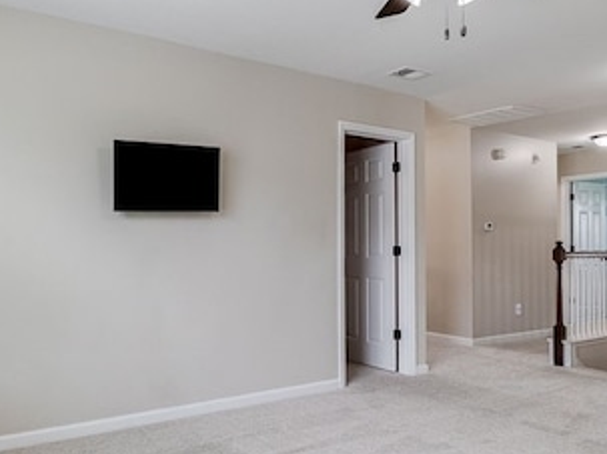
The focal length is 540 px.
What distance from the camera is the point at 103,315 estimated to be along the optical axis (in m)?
3.15

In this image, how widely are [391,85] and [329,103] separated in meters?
0.64

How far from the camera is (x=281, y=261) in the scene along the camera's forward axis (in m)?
4.10

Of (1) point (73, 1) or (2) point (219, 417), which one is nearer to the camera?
(1) point (73, 1)

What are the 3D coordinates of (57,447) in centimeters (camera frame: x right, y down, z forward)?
(-142, 127, 284)

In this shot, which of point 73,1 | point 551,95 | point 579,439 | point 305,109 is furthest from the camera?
point 551,95

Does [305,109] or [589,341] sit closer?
[305,109]

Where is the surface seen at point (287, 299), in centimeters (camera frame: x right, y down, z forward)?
(-15, 56, 412)

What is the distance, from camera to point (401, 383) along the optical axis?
464 cm

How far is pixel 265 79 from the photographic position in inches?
160

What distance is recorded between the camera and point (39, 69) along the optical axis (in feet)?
9.77

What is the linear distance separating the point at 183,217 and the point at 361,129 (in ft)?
6.18

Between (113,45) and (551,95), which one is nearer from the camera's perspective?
(113,45)

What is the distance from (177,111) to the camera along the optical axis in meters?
3.56

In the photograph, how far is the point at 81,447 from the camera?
9.41 ft

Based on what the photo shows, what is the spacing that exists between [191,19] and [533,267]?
5.72 meters

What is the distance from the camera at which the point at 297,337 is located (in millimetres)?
4169

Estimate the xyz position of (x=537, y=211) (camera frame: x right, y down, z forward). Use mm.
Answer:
(2913, -180, 7403)

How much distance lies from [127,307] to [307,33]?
2.10 metres

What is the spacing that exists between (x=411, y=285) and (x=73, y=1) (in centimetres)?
355

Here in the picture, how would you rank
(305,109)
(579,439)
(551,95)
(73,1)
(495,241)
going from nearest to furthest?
(73,1), (579,439), (305,109), (551,95), (495,241)

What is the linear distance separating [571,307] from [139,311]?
4.78 m

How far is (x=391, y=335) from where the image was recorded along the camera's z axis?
5.09 m
